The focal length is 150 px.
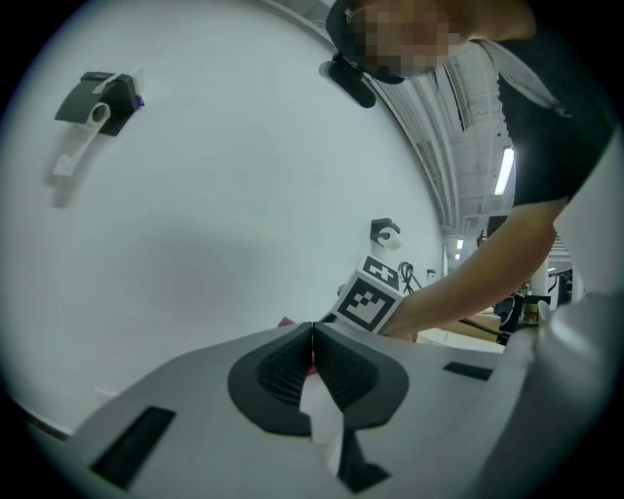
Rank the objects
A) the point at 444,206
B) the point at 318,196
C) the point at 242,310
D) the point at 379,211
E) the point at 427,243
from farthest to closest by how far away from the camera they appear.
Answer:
the point at 444,206
the point at 427,243
the point at 379,211
the point at 318,196
the point at 242,310

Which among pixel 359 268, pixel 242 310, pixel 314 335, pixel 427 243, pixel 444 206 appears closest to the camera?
pixel 314 335

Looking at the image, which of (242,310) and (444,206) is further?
(444,206)

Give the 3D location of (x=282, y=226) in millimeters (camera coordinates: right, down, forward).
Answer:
(-76, -69, 404)

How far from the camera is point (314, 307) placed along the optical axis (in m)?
0.472

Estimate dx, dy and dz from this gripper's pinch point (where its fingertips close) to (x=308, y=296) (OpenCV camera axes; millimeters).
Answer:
(-12, 92, 348)

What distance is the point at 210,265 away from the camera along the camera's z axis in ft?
0.951

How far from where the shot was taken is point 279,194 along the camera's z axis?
39.8cm

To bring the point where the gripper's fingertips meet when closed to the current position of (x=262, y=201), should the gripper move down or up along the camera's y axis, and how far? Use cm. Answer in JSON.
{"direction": "up", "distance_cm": 18.5}

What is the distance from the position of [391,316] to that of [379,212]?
2.422ft

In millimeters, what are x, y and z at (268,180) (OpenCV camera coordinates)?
(-113, -195, 377)

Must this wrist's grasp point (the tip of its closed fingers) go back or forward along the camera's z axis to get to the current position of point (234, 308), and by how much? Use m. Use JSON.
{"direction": "forward", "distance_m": 0.209}

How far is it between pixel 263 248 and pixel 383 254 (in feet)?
2.276

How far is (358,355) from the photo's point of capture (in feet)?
0.203

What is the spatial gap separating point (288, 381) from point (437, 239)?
3.661m

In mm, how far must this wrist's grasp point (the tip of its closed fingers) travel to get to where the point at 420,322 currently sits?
142

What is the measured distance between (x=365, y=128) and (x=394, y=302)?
1.060 m

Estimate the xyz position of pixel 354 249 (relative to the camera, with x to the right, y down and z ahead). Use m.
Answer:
(0.190, -0.010, 0.613)

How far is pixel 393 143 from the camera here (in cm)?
106.2

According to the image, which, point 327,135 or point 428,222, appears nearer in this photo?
point 327,135

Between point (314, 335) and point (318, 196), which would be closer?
point (314, 335)

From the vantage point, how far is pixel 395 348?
2.44 inches

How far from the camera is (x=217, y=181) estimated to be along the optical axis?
0.295 metres

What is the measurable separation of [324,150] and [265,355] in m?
0.639

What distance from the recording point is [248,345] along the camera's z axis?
69 mm

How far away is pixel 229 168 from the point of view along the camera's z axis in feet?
1.017

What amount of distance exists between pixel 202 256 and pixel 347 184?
589 millimetres
